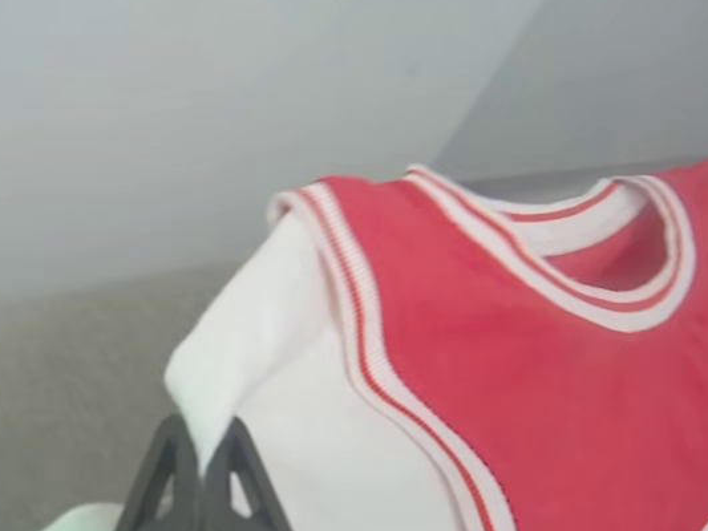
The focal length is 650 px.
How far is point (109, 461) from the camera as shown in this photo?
0.696 feet

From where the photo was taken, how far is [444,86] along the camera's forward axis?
0.51m

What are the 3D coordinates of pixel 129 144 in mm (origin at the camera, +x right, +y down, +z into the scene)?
(-140, -78, 399)

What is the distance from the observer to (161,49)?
0.36 m

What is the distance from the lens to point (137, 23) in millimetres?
341

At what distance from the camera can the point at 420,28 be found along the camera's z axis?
44.4 centimetres

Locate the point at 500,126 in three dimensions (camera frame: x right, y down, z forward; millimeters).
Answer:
(115, -114, 589)

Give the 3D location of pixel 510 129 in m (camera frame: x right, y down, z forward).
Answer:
(0.127, -0.114, 0.603)

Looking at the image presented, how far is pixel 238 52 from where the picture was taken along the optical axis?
38.9cm

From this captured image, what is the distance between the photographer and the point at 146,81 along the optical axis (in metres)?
0.37

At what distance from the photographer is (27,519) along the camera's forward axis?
0.617 feet

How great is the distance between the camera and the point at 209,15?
0.36 meters
